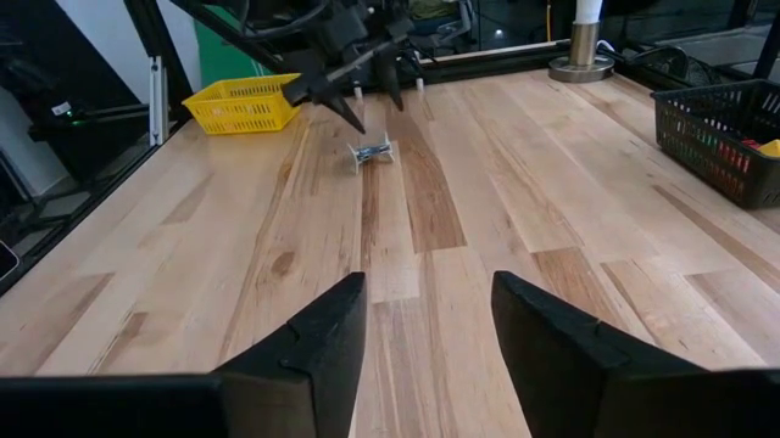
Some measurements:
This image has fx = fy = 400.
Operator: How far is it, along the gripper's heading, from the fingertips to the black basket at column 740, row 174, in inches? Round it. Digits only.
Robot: 8
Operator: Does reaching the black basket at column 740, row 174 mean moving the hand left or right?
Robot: right
